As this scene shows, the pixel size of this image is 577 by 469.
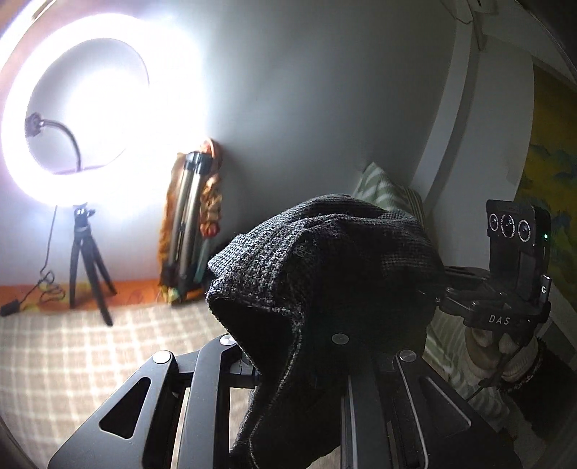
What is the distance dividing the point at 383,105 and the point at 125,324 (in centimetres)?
90.6

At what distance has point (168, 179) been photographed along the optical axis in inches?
13.72

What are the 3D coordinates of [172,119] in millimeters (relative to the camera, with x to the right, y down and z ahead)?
(-186, -197, 298)

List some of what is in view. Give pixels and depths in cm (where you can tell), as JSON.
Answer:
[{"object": "striped pillow", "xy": [382, 188], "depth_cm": 66.7}, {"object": "pants", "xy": [325, 274]}, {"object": "bright ring light", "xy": [90, 108]}, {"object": "folded tripod", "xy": [188, 217], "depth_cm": 36.5}, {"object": "checked bedspread", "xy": [90, 354]}, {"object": "small tripod", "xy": [87, 267]}]

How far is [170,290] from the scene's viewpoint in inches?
15.65

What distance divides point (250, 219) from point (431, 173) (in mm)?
1015

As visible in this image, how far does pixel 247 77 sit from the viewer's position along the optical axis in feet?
1.10

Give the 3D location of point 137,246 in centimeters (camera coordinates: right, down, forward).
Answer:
(-28.5, 1.7, 36.7)

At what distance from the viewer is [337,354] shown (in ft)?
0.25

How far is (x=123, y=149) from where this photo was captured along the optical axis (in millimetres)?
258

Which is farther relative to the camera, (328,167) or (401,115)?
(401,115)

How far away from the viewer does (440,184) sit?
3.409 feet

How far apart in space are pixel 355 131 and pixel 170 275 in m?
0.61

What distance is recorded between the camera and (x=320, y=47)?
37.2cm

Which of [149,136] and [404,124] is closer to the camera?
[149,136]

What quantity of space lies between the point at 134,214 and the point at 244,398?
360mm

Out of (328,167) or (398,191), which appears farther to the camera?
(398,191)

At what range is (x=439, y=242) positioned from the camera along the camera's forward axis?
1160 mm
